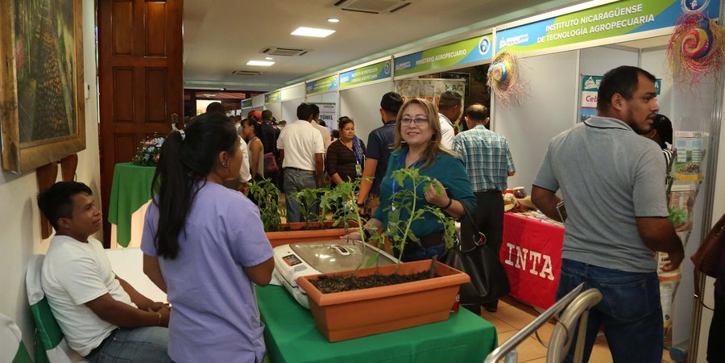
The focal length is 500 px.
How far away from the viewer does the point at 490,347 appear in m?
1.45

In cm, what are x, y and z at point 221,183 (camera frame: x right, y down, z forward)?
(-39, 1, 139)

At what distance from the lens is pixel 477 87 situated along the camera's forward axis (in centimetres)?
657

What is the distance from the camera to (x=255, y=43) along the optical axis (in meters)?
9.70

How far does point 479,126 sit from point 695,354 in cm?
199

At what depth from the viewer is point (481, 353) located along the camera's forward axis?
143 centimetres

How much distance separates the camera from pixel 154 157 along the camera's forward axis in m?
3.98

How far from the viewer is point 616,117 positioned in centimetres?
178

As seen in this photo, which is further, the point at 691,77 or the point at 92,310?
the point at 691,77

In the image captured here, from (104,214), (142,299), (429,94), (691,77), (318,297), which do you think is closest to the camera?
(318,297)

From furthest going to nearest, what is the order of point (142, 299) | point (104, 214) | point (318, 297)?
point (104, 214) > point (142, 299) > point (318, 297)

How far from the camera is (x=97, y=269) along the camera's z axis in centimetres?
174

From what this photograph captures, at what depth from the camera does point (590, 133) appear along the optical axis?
1.78 m

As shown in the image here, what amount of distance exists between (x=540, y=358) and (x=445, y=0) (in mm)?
4570

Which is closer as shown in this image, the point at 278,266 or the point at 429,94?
the point at 278,266

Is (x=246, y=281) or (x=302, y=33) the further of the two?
(x=302, y=33)

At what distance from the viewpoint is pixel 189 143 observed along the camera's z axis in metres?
1.30

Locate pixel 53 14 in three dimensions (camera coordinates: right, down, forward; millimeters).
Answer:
(-1272, -685, 2074)

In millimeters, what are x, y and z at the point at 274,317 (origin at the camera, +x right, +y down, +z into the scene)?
(-259, 398, 1477)

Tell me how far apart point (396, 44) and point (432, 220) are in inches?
324

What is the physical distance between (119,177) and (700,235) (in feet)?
12.9

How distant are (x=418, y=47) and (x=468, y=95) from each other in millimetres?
997

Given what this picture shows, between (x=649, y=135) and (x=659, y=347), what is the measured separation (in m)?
1.59
